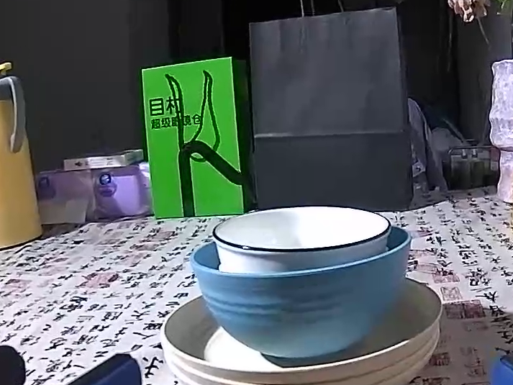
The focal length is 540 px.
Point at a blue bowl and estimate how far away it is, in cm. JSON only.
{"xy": [309, 312], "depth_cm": 30.7}
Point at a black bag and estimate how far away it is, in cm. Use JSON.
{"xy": [329, 91], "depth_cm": 86.0}
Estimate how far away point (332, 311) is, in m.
0.310
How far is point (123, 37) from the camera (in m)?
2.917
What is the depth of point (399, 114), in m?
0.834
